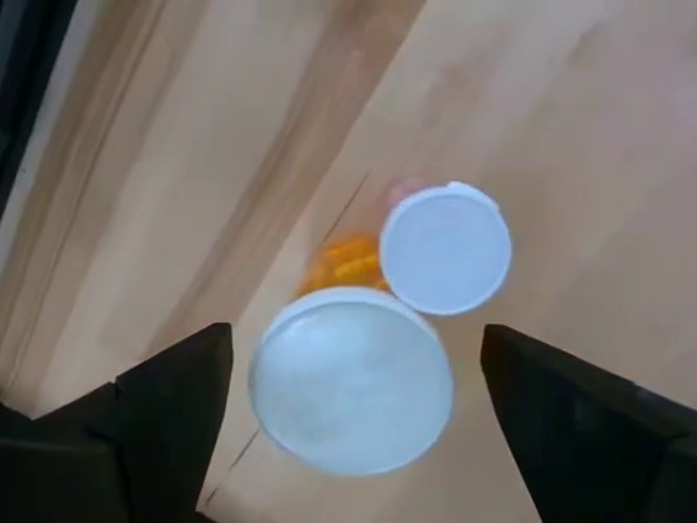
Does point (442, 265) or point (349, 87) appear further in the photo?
point (349, 87)

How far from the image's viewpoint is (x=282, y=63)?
14.7 cm

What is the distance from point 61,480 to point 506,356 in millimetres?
79

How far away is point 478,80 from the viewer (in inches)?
5.75

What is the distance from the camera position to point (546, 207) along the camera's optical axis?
0.510 ft

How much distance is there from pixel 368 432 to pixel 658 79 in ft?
0.434

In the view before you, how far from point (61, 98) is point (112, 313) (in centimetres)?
7.9

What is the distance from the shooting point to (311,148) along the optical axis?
15.4 centimetres

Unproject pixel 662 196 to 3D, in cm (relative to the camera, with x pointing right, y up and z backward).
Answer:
(9.9, 2.0, -15.3)

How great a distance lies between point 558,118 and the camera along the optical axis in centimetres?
14.8

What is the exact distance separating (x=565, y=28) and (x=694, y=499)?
130 millimetres

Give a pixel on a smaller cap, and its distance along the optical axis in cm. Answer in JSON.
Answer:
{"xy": [445, 247], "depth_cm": 11.8}

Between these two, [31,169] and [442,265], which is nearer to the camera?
[442,265]

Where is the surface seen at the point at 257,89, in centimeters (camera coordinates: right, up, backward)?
(-2.9, 5.5, -15.0)

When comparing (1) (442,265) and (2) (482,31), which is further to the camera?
(2) (482,31)

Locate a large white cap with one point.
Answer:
(349, 381)

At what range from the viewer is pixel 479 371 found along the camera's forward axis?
0.173 meters

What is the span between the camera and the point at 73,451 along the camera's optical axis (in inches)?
1.87

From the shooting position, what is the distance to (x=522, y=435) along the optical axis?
91 mm
